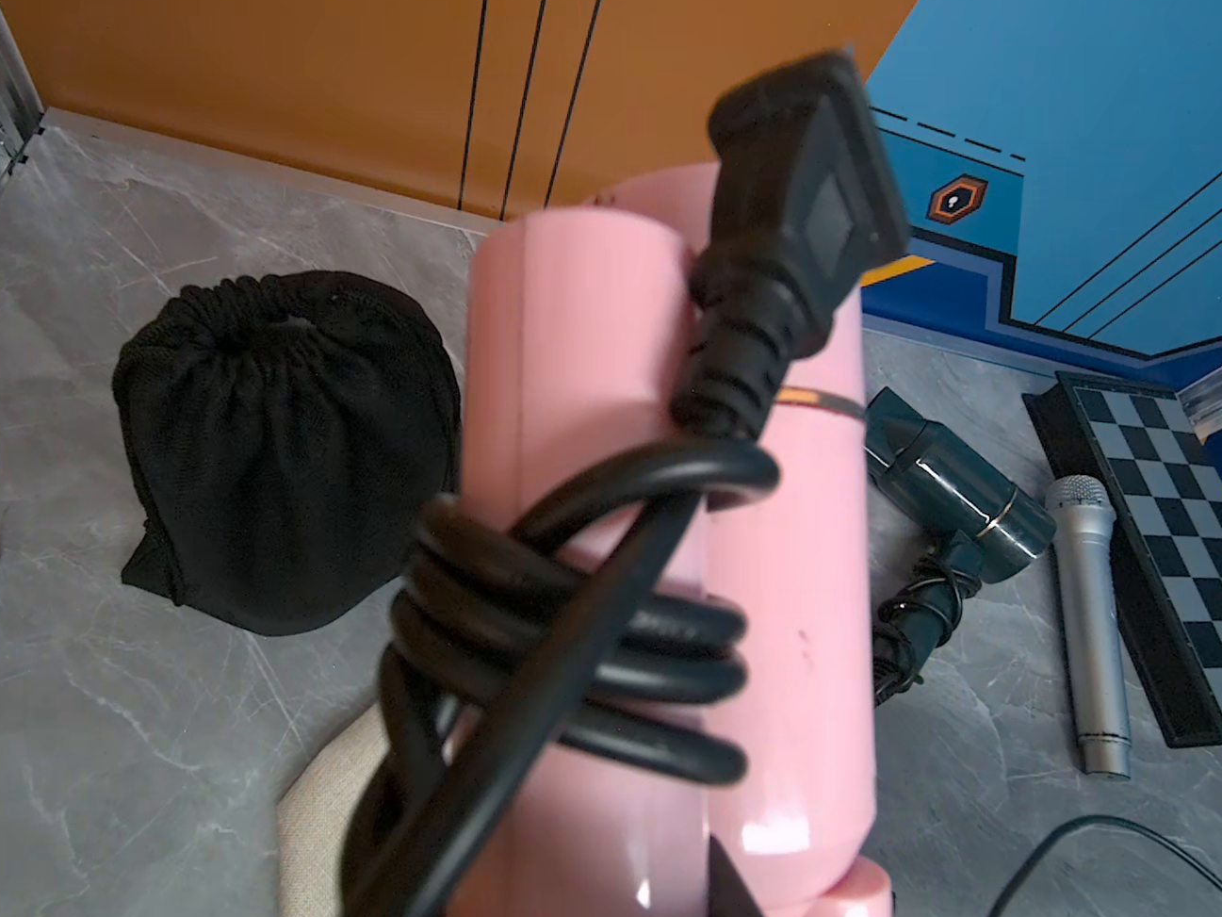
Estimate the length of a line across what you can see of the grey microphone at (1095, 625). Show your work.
Actual size ≈ 22.8 cm
Endpoints: (1075, 475), (1116, 777)
Apparent size = √((1116 − 1075)² + (777 − 475)²) = 305 px
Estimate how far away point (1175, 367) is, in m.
0.72
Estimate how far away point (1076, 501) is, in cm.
53.5
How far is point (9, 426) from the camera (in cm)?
36.9
